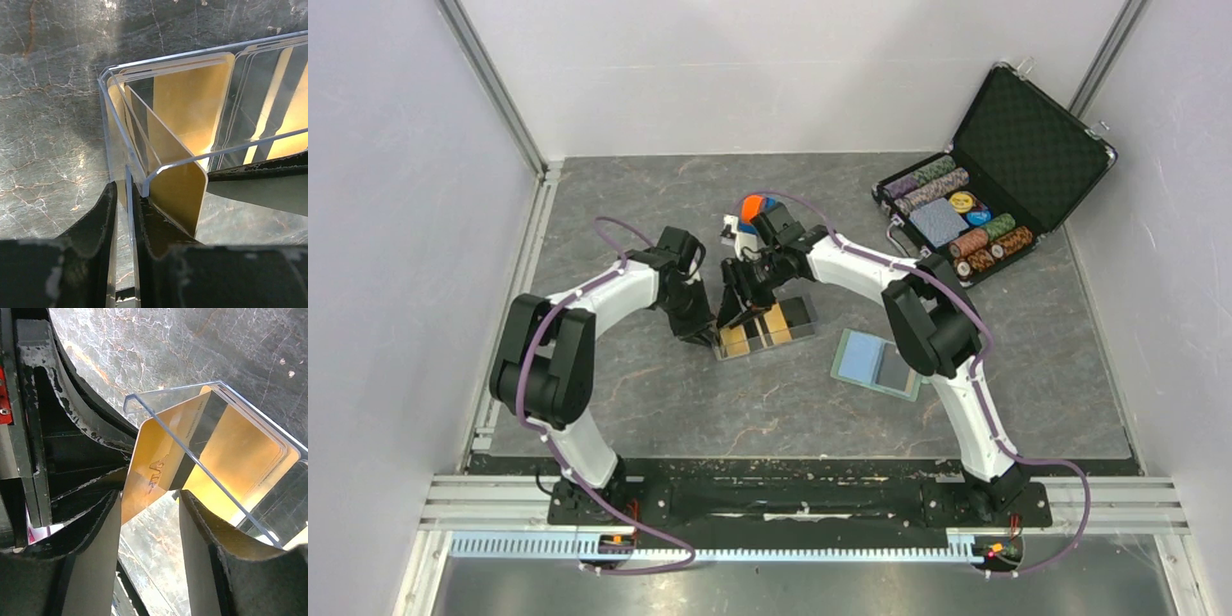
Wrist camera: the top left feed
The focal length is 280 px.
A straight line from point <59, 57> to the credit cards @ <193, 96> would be 70 mm long.
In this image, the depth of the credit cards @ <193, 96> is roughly 146 mm.
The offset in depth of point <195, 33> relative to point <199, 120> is -32 mm.
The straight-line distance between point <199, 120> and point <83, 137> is 64 mm.
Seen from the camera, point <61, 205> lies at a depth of 170 mm.
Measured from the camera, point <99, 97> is 128 mm away.
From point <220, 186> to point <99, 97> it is 69 mm.
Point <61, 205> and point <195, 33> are 123 mm apart.
